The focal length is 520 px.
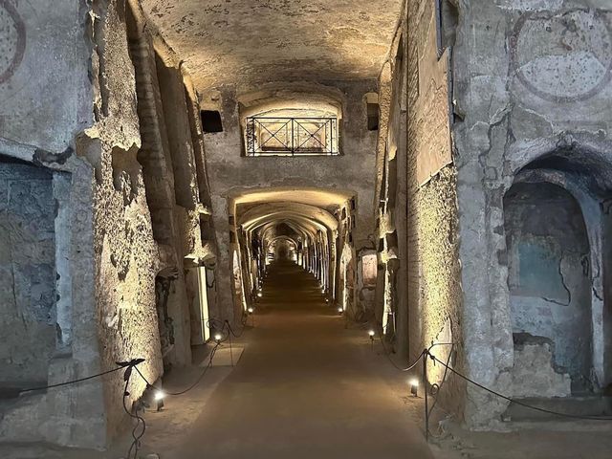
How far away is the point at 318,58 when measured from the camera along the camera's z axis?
446 inches

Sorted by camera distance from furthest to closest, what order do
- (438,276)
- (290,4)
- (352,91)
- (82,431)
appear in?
(352,91) → (290,4) → (438,276) → (82,431)

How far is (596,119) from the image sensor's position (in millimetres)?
5707

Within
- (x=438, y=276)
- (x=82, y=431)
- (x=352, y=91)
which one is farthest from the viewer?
(x=352, y=91)

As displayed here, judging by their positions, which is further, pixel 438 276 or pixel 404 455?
pixel 438 276

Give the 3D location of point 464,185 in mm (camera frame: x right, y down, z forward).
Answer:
(1712, -481, 5625)

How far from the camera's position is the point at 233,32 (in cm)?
979

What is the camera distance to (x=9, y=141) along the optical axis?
5418mm

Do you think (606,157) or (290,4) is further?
(290,4)

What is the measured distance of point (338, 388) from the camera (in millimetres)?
8164

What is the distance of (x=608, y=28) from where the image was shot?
5746 mm

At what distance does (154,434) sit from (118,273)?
1.95 m

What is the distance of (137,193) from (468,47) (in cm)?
458

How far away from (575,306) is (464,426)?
2.83 metres

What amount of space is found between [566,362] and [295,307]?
13.1 meters

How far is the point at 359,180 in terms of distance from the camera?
13109 millimetres

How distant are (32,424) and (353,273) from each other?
10.8m

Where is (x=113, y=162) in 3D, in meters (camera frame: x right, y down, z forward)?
(-2.35, -0.82, 6.34)

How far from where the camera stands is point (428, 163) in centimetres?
724

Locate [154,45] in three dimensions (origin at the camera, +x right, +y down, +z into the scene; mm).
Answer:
(-2771, -3365, 9508)

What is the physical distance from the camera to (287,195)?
1525 cm

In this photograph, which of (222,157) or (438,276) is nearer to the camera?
(438,276)

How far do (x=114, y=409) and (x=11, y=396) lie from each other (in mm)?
1434
